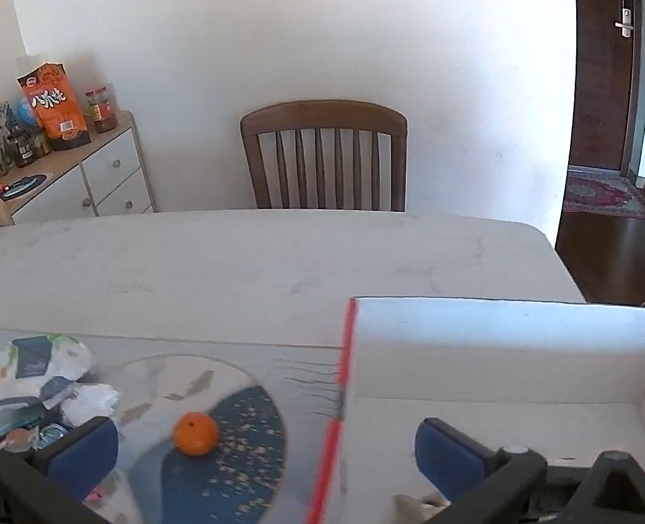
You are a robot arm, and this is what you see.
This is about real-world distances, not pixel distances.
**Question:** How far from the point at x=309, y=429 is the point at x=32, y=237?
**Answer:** They're about 677 millimeters apart.

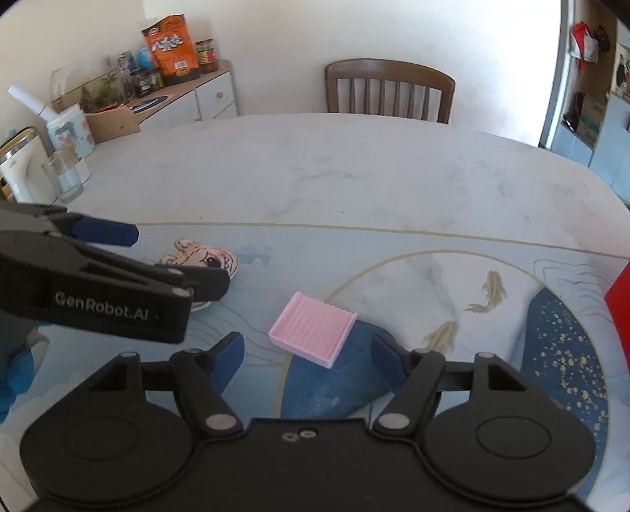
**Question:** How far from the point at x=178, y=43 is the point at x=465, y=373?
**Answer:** They're about 1092 millimeters apart.

